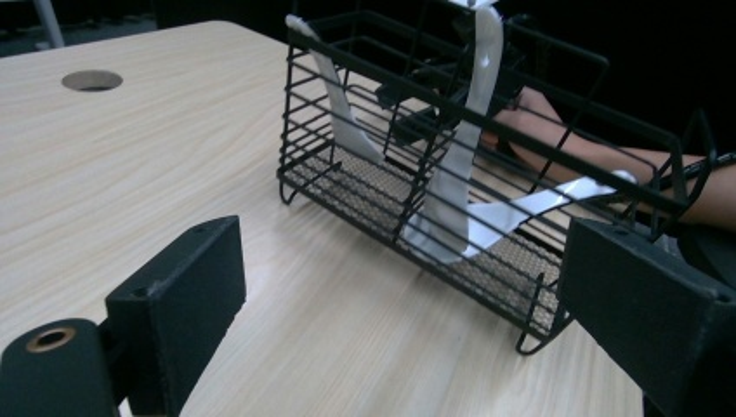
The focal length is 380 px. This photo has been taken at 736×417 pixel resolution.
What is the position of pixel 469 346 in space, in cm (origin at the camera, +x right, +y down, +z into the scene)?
(6.1, 8.2, 22.5)

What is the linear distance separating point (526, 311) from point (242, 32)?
517mm

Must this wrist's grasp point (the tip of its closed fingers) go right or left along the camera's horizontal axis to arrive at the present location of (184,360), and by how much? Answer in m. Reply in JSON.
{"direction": "left", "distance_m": 0.043}

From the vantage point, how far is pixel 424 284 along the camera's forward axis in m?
0.255

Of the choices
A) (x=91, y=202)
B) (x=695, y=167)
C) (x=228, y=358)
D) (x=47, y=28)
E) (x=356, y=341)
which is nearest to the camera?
(x=228, y=358)

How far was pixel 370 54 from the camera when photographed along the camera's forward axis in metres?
1.383

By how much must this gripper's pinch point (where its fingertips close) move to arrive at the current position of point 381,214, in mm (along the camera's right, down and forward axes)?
(1, -3, 179)

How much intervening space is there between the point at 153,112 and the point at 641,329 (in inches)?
15.20

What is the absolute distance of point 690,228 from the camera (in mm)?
317

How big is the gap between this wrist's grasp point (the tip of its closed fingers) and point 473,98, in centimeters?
8.9

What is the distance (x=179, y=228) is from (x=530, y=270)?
0.245 metres

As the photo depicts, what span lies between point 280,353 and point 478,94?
163 mm

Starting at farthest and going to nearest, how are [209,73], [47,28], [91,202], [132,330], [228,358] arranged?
[47,28] → [209,73] → [91,202] → [228,358] → [132,330]

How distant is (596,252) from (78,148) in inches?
13.70

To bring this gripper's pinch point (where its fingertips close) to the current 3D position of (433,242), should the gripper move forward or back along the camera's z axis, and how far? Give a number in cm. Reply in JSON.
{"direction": "forward", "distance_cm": 10.5}

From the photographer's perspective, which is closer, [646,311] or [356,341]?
[646,311]

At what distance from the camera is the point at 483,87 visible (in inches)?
6.53

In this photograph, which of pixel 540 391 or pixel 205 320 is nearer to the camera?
pixel 205 320

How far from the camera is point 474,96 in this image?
169 millimetres

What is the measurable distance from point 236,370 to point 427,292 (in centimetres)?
12.5

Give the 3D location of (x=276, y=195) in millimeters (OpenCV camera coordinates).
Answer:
(-71, -10, 293)

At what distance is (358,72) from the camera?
18.8 cm

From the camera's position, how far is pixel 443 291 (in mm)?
253

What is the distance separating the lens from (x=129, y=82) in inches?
14.79

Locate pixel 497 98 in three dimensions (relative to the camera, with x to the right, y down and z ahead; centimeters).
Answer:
(10.2, -8.7, 29.6)

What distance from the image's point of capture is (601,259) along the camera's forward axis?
0.267 feet
